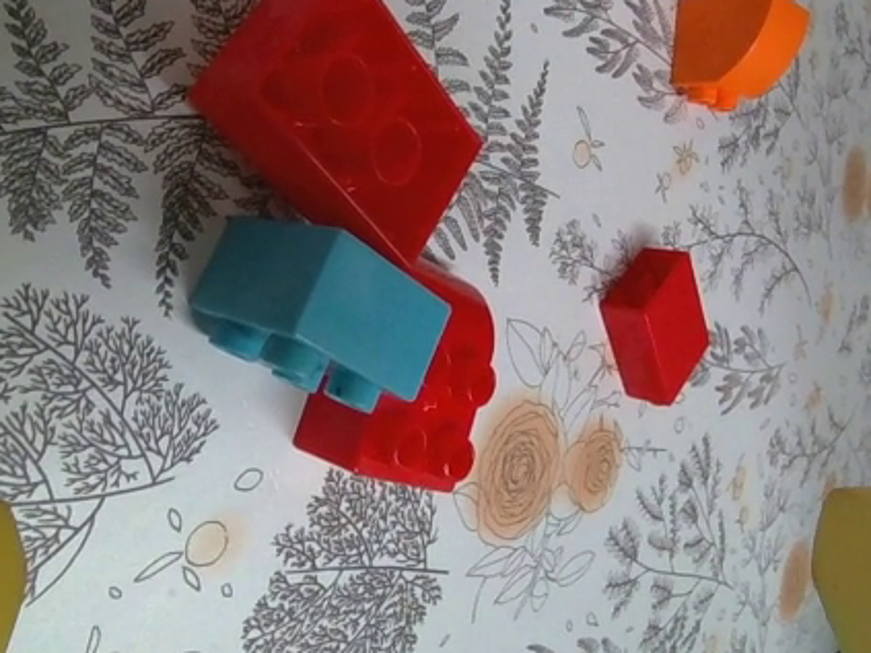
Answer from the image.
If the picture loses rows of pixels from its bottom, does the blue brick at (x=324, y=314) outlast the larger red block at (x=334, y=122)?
No.
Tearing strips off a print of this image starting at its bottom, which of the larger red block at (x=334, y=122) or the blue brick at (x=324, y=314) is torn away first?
The blue brick.
